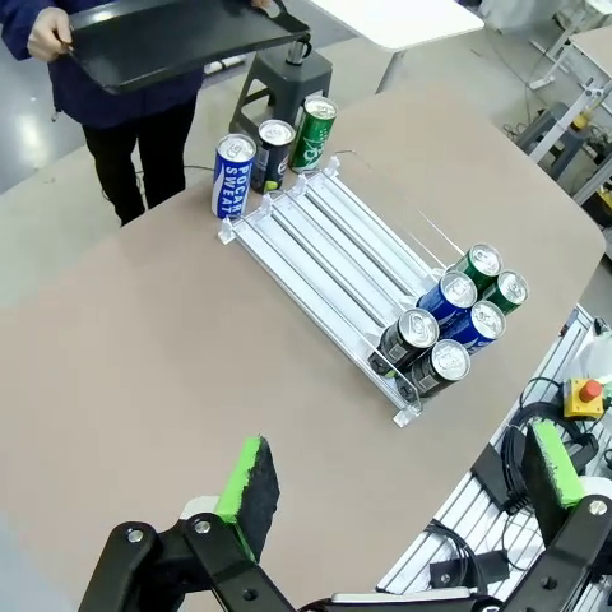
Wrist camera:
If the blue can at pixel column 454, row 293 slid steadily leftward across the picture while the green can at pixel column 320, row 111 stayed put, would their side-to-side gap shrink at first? yes
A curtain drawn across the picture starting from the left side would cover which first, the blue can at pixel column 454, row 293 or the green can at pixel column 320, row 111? the green can
